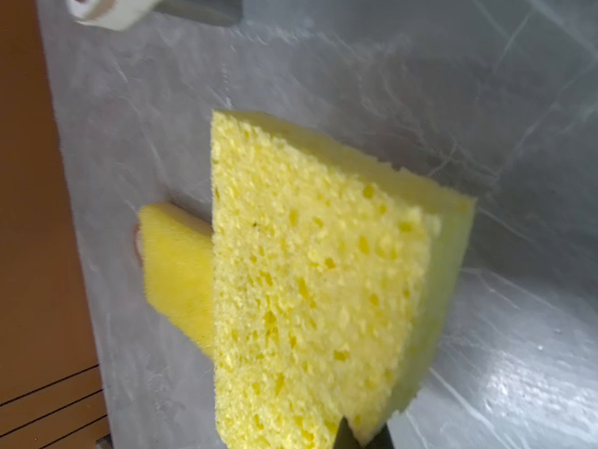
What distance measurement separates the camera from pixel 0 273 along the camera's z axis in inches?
18.60

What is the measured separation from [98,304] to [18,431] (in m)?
0.200

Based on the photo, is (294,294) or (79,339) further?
(79,339)

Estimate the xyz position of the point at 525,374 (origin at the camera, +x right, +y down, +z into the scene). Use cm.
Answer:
(7.9, 4.9, 11.2)

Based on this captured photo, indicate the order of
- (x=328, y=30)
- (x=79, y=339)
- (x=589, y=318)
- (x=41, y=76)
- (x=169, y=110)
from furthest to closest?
(x=79, y=339), (x=41, y=76), (x=169, y=110), (x=328, y=30), (x=589, y=318)

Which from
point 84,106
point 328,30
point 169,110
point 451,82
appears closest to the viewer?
point 451,82

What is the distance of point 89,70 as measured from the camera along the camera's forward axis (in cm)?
35.0

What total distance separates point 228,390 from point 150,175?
0.675 feet

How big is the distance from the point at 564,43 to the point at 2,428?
0.640 metres

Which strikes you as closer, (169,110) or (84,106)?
(169,110)

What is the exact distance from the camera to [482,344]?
0.122 metres

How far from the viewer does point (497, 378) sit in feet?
0.392

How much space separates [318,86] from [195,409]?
0.262 m

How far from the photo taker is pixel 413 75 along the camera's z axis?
12.8cm

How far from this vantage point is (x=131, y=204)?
1.088 ft

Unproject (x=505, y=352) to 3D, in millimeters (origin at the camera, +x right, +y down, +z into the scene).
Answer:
(74, 43, 116)

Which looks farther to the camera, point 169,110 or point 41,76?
point 41,76

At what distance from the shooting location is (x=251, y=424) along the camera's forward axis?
0.124 m

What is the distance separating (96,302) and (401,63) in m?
0.430

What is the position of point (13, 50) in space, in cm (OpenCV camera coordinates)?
(-30.2, -17.7, 45.5)

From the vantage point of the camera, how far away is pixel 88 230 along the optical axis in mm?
423

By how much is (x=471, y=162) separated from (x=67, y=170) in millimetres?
443

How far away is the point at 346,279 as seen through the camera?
0.245 feet
